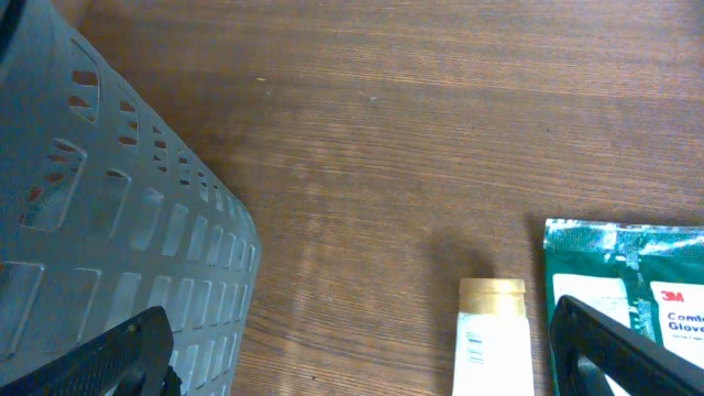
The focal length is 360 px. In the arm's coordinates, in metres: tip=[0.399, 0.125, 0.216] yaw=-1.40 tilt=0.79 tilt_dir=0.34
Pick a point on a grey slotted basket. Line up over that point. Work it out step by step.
Grey slotted basket: at (128, 232)
Going straight down, the gripper lands at: (393, 319)
Gap right in the image ~ -0.099 m
Gap up in the image ~ 0.034 m
Image right, in the arm's axes = (cos(yaw), sin(yaw)) = (cos(-1.40), sin(-1.40)) = (0.170, -0.985)
Image up, in the arm's axes = (-sin(yaw), cos(yaw)) = (0.985, 0.170)
Move = gap right * image right + gap up * image up = -0.099 * (0.170, -0.985) + 0.034 * (0.985, 0.170) = (0.017, 0.103) m
Target = tip + move = (0.399, 0.125) + (0.017, 0.103) = (0.416, 0.228) m
Length of the move = sqrt(0.017**2 + 0.103**2) = 0.104 m
Lined up before moving (within 0.02 m)? 0.104 >= 0.02, so no
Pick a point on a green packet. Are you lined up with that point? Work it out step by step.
Green packet: at (627, 267)
Going straight down, the gripper lands at: (393, 319)
Gap right in the image ~ 0.186 m
Gap up in the image ~ 0.041 m
Image right, in the arm's axes = (cos(yaw), sin(yaw)) = (cos(-1.40), sin(-1.40)) = (0.170, -0.985)
Image up, in the arm's axes = (-sin(yaw), cos(yaw)) = (0.985, 0.170)
Move = gap right * image right + gap up * image up = 0.186 * (0.170, -0.985) + 0.041 * (0.985, 0.170) = (0.072, -0.176) m
Target = tip + move = (0.399, 0.125) + (0.072, -0.176) = (0.471, -0.051) m
Length of the move = sqrt(0.072**2 + (-0.176)**2) = 0.190 m
Lined up (within 0.02 m)? 0.190 >= 0.02, so no
